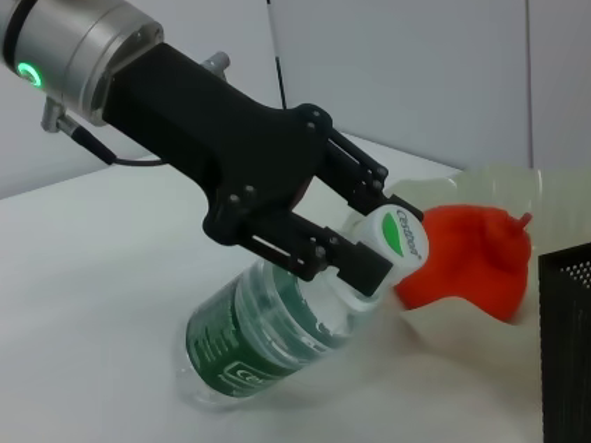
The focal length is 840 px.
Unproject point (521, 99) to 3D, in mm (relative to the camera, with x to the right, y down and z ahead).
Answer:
(184, -99, 698)

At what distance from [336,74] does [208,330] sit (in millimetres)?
542

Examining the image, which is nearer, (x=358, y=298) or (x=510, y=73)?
(x=358, y=298)

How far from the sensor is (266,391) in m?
0.50

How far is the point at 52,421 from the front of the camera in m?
0.51

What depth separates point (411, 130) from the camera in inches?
33.17

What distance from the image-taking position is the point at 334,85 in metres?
0.94

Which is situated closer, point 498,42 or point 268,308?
point 268,308

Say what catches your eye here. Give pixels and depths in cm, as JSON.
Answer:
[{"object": "orange", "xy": [464, 259], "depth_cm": 51.6}]

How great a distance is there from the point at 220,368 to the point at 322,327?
72 mm

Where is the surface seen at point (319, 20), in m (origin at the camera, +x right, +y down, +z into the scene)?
(0.026, -0.218, 0.919)

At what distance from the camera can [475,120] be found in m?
0.75

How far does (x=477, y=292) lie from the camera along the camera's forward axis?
0.51 m

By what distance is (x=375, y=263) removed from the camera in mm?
354

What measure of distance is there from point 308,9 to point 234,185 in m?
0.62

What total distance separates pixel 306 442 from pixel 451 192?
0.794 ft

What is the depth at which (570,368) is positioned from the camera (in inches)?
14.39

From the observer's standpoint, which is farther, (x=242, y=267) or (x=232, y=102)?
(x=242, y=267)
